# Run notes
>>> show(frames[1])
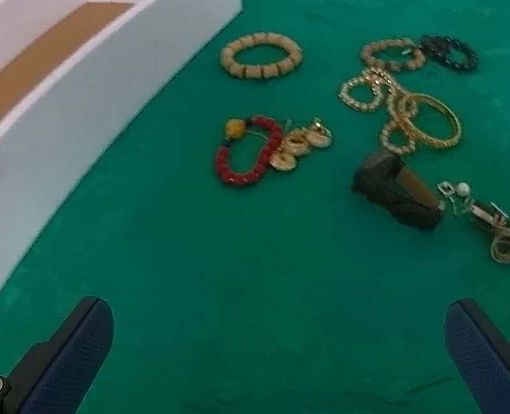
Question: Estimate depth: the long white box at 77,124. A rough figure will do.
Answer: Roughly 32 cm from the viewpoint.

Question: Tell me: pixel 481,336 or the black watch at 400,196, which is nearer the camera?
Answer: Going with pixel 481,336.

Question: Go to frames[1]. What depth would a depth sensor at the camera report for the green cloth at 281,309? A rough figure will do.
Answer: Looks like 26 cm.

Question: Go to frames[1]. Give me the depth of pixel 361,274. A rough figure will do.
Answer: About 27 cm from the camera.

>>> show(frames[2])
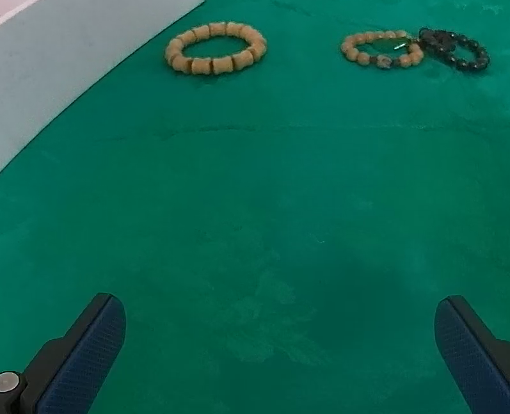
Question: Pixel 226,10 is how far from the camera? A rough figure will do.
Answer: Approximately 40 cm.

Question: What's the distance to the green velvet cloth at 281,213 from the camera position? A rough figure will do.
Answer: Maybe 22 cm.

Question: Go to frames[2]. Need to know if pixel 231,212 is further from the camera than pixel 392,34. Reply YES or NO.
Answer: NO

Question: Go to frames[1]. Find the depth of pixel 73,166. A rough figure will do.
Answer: I'd say 33 cm.

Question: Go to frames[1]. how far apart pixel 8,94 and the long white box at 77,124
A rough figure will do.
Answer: Around 23 cm, point to point.

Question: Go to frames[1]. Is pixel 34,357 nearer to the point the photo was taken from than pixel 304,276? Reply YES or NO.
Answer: YES

